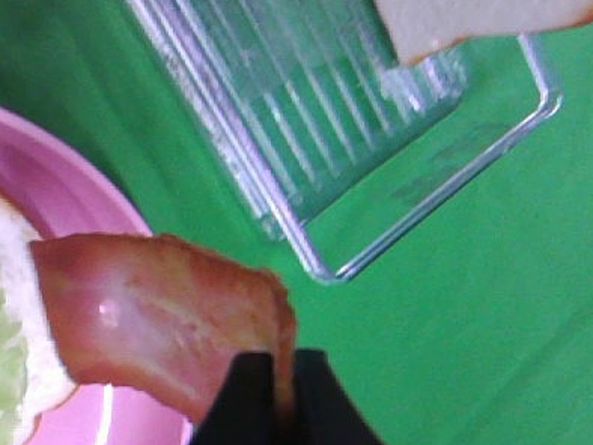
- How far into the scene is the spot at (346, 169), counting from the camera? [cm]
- I'd say 31.5 cm.
